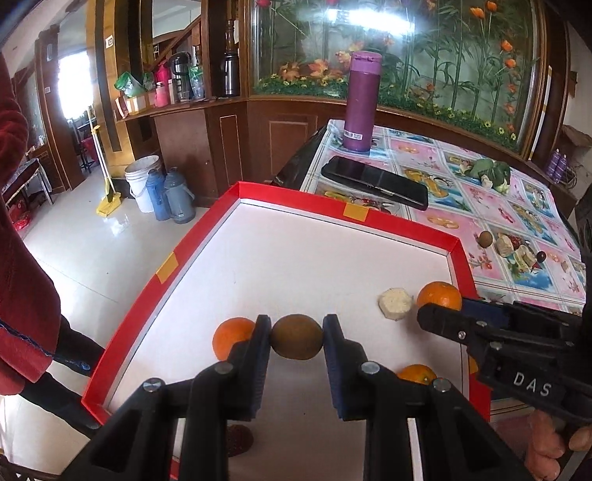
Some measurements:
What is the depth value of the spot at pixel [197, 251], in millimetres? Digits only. 211
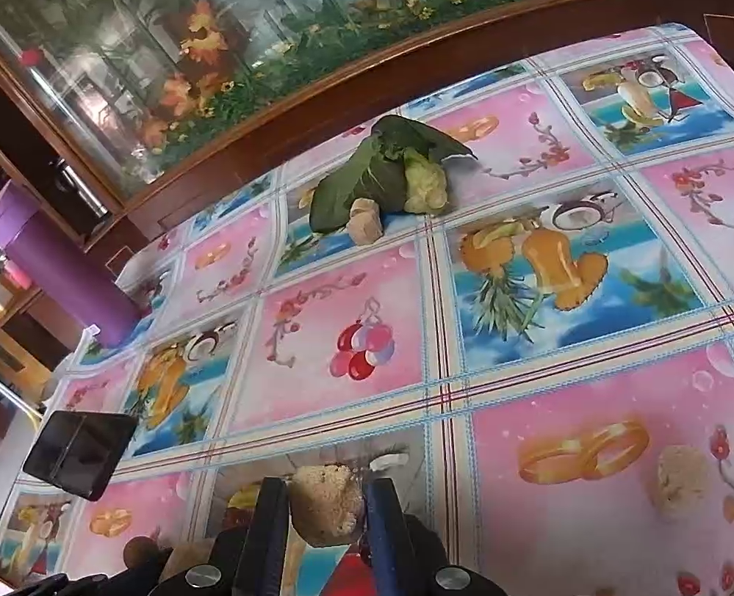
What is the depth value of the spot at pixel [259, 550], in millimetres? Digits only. 80
